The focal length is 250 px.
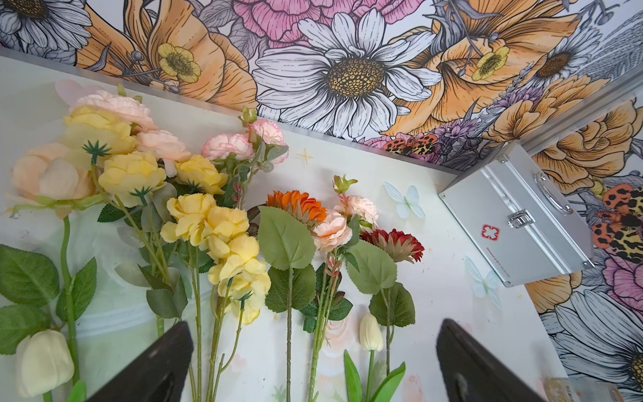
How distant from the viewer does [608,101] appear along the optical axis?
0.575 m

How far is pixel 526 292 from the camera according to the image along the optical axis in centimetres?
63.4

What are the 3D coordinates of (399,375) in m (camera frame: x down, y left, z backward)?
(0.211, -0.101, -0.332)

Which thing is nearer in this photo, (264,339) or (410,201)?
(264,339)

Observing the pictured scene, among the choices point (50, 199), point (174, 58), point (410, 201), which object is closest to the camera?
point (50, 199)

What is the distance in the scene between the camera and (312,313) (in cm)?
34.1

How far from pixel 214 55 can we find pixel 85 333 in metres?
0.360

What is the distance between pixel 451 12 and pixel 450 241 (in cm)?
41.8

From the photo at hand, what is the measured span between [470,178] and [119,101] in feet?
2.103

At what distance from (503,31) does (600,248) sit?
1.687 ft

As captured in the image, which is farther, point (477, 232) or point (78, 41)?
point (477, 232)

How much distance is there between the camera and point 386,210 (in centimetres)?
52.0

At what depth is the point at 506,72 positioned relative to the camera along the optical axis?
49.2cm

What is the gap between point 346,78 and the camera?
445 mm

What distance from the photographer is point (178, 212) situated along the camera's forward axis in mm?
267

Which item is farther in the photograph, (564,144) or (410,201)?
(564,144)

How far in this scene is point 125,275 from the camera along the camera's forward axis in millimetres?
227

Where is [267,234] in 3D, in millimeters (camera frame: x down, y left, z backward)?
(39, 69, -322)

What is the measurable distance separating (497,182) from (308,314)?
480mm

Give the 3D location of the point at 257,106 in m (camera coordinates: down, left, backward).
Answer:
(-0.169, 0.122, -0.471)

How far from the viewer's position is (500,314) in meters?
0.545

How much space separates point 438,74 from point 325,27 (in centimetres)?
23.8

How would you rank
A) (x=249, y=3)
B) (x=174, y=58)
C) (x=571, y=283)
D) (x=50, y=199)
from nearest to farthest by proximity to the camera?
(x=50, y=199), (x=249, y=3), (x=174, y=58), (x=571, y=283)
